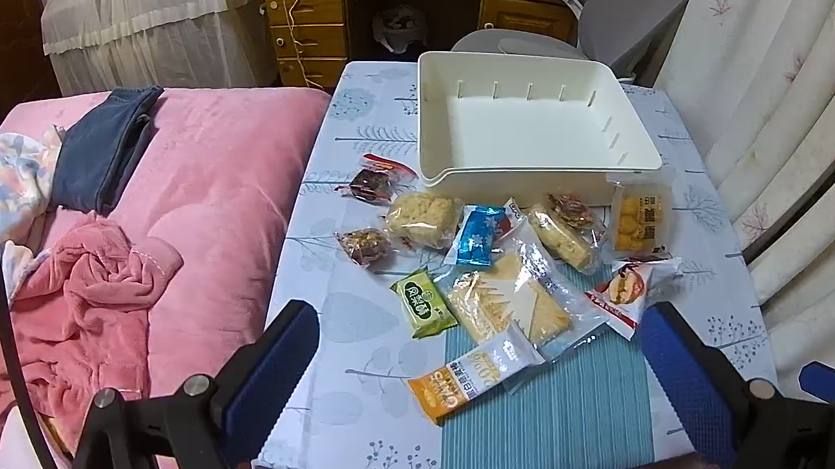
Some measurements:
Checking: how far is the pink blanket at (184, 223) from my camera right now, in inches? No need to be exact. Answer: Approximately 23 in.
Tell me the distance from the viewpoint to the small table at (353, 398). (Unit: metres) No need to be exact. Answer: Estimated at 0.34 m.
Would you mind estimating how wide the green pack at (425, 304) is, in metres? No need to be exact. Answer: 0.04 m
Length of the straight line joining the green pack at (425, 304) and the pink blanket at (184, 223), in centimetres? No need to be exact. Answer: My estimate is 53 cm.
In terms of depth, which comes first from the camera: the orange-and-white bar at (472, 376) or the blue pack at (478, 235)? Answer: The orange-and-white bar is the nearer one.
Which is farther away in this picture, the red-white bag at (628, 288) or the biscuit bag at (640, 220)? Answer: I'd go with the biscuit bag.
